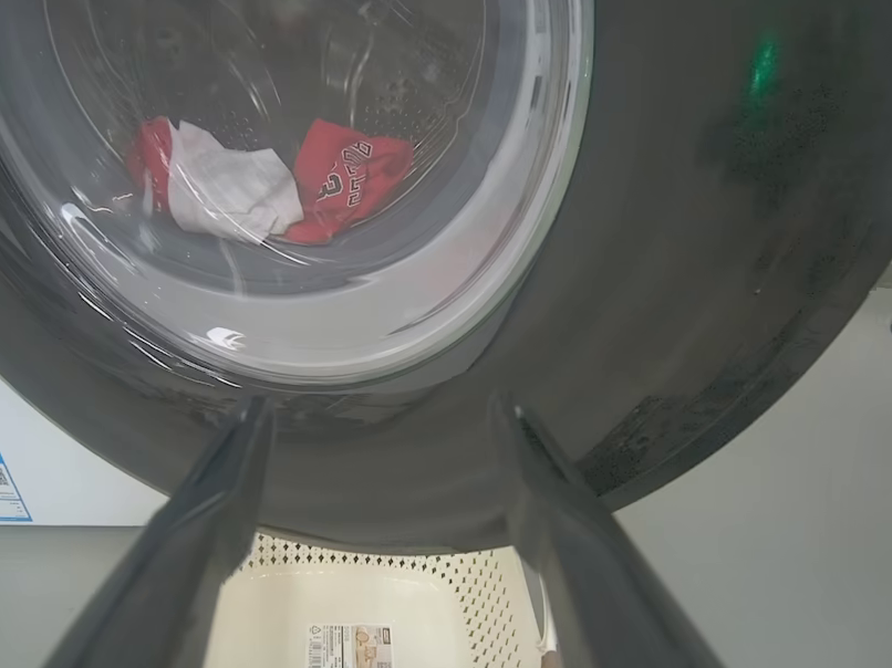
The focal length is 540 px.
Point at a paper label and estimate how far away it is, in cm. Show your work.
Pixel: (349, 649)
Edges: (308, 655), (392, 655)
Apparent span = 392 − 308 = 84 px
Real span ≈ 8.1 cm
Distance from the camera = focal length × real span / apparent span = 540 × 8.1 / 84 = 52.1 cm
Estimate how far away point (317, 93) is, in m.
0.41
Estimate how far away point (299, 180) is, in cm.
44.3
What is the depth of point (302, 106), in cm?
41.4
